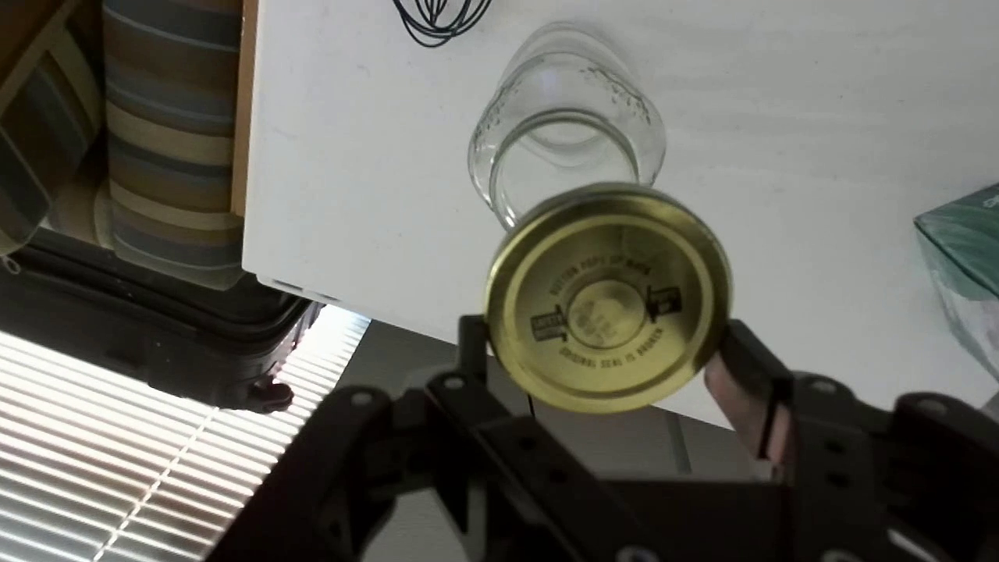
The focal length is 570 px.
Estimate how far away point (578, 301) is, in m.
0.150
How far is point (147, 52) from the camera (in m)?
0.443
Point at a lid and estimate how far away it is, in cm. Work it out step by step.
Position in the image: (609, 289)
Edges: (486, 297), (730, 297)
Apparent span = 730 - 486 = 244 px
Real span ≈ 6.4 cm
Depth = focal length · real span / apparent span = 570 · 6.4 / 244 = 15.0 cm
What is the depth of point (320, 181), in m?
0.426
